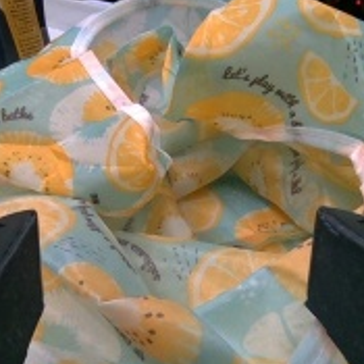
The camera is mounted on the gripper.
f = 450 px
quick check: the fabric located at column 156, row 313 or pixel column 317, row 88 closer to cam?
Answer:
fabric located at column 156, row 313
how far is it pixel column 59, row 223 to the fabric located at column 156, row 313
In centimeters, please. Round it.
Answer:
5
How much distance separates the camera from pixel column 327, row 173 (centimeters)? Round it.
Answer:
18
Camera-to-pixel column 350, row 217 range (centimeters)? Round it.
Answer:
9
